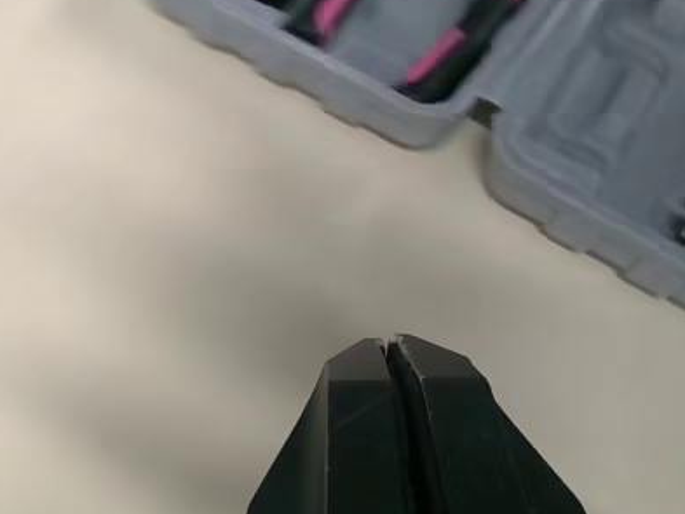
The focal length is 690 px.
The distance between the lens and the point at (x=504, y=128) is 8.0 inches.
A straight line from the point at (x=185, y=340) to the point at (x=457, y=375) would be 4.3 inches long.
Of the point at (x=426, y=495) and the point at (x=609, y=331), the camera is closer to the point at (x=426, y=495).
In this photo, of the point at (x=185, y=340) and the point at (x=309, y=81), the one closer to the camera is the point at (x=185, y=340).
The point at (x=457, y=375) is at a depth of 3.1 inches.
